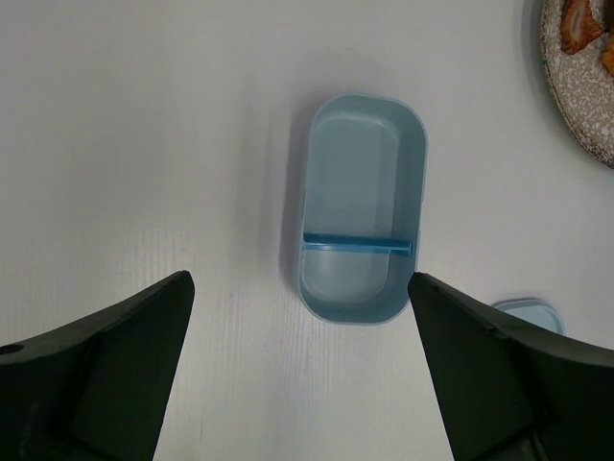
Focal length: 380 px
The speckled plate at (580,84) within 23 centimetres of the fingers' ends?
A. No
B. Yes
A
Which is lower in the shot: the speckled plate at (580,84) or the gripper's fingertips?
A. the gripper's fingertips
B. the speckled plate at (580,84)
A
